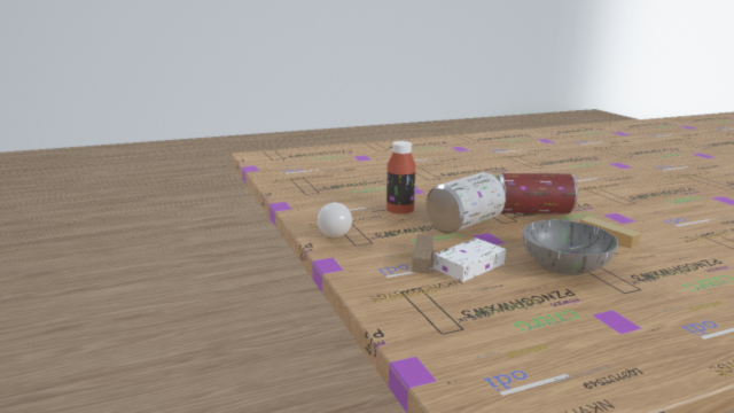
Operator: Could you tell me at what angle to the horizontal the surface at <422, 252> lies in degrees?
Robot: About 1 degree
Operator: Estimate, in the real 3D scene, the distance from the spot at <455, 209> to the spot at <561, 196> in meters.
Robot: About 0.198m
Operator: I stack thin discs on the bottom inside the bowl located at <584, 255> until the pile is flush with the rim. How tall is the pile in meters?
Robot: About 0.036m
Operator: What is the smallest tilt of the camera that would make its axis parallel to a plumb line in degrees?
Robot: About 71 degrees
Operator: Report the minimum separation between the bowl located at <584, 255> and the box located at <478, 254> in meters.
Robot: About 0.025m
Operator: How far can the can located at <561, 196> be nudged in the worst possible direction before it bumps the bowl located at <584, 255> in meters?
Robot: About 0.112m
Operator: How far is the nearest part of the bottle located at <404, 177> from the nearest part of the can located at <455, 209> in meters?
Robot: About 0.055m
